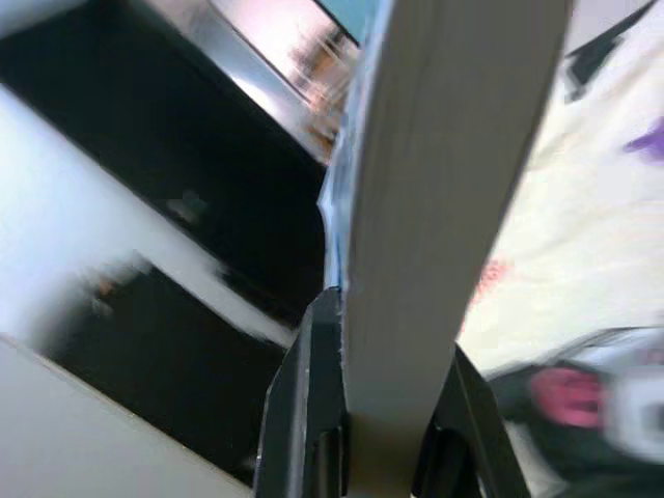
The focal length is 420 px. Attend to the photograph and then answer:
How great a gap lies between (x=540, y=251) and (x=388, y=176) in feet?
1.385

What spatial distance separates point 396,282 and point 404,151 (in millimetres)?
19

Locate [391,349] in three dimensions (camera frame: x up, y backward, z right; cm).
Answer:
(-1.4, -6.2, 0.8)

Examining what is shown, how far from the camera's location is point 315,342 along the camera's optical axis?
0.079m

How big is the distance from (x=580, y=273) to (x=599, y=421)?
0.138 metres

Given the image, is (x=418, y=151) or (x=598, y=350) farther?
(x=598, y=350)

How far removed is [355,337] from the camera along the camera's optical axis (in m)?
0.061

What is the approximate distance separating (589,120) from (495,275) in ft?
0.704

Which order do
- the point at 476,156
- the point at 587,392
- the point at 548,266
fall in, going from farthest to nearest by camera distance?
the point at 548,266
the point at 587,392
the point at 476,156

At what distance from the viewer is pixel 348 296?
6.1 centimetres

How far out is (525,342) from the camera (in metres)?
0.360

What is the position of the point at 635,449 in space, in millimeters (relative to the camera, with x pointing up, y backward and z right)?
(-116, -253, 174)

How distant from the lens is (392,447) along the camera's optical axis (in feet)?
0.224

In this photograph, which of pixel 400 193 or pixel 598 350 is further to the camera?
pixel 598 350

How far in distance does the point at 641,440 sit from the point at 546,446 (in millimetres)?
56

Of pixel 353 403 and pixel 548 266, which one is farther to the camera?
pixel 548 266

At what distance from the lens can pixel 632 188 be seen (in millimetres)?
390

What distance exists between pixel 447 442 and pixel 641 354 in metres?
0.287

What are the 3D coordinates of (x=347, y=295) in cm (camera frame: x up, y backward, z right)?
(-0.6, -6.1, 0.2)

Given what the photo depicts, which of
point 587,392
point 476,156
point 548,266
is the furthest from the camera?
point 548,266

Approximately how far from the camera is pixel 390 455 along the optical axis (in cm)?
6.9

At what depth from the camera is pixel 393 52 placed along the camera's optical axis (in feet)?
0.154

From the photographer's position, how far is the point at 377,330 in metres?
0.061
